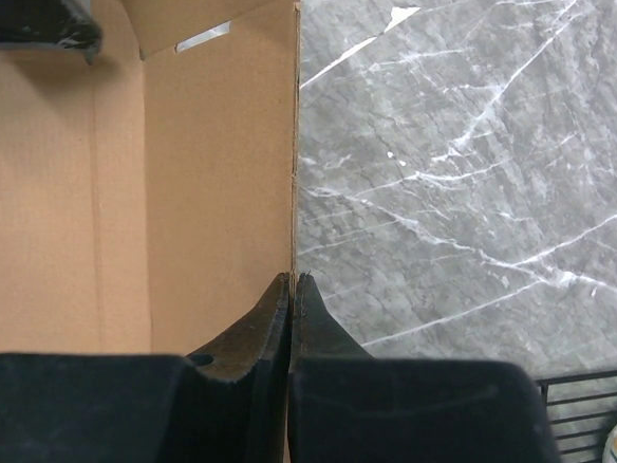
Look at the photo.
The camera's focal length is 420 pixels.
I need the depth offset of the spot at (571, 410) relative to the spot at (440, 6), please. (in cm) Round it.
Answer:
~6 centimetres
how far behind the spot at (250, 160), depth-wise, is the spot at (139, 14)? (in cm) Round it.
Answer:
~5 centimetres
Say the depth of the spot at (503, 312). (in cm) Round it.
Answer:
~31 centimetres
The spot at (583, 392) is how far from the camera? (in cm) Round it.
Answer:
~34 centimetres
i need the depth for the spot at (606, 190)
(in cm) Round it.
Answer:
~32 centimetres
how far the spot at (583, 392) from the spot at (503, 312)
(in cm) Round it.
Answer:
~11 centimetres
